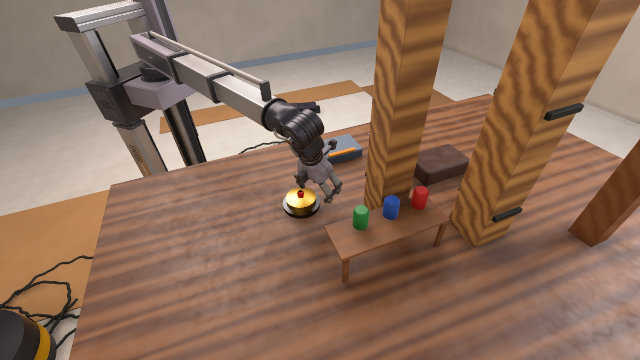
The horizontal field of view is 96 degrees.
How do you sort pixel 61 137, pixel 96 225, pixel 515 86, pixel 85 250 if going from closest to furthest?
pixel 515 86, pixel 85 250, pixel 96 225, pixel 61 137

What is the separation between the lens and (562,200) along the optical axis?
0.846m

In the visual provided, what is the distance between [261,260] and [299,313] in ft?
0.556

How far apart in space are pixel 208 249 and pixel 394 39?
0.650 meters

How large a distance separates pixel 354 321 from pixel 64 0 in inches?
174.93

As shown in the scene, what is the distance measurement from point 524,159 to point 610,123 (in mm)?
2990

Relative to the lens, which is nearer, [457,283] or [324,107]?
[457,283]

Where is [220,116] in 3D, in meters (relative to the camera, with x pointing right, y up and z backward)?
(-0.999, 0.638, -2.923)

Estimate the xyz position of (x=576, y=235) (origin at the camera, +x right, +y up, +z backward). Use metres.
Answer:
(0.657, -0.142, -0.745)

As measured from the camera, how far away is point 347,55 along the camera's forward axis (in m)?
4.230

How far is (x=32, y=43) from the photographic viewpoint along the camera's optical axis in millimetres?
3277

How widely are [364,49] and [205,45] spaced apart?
7.472ft

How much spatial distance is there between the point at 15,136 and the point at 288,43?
3296mm

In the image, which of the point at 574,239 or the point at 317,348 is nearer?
the point at 317,348

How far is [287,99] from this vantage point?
124.59 inches

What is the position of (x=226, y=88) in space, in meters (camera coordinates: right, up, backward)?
(-0.247, 0.242, -0.769)

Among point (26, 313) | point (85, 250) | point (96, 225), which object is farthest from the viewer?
point (96, 225)

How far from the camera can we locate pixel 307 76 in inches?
144.50

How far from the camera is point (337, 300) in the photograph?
25.29 inches

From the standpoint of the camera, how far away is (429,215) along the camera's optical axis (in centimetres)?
69.2

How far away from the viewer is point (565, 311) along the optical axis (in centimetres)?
60.6

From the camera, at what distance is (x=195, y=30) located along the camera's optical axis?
148.68 inches

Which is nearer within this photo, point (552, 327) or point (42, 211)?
point (552, 327)
